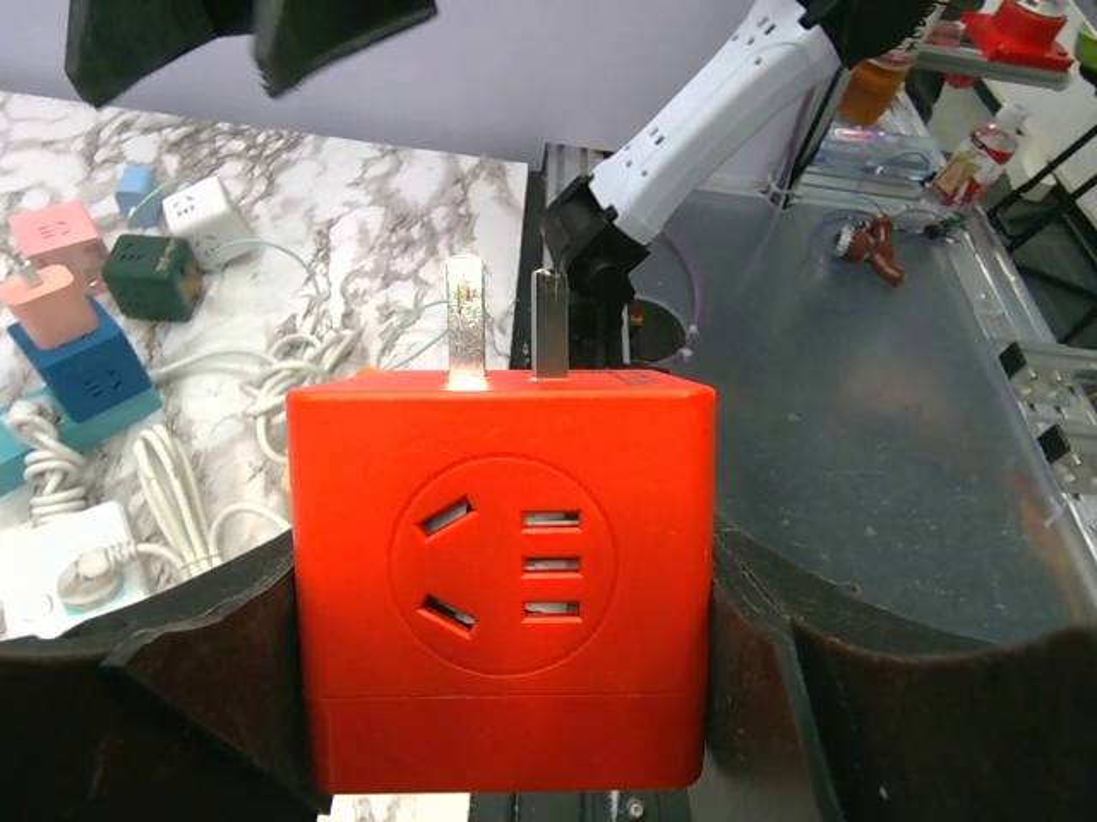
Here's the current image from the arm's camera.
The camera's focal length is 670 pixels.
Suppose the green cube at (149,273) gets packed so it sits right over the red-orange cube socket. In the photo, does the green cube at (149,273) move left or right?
Right
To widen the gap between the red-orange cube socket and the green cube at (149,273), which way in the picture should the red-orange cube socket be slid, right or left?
Right
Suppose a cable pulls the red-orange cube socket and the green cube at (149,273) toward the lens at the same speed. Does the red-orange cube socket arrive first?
Yes
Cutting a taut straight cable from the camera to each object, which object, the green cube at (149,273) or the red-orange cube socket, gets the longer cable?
The green cube
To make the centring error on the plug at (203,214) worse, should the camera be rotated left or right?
Right
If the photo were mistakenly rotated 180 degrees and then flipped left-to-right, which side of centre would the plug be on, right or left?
Left
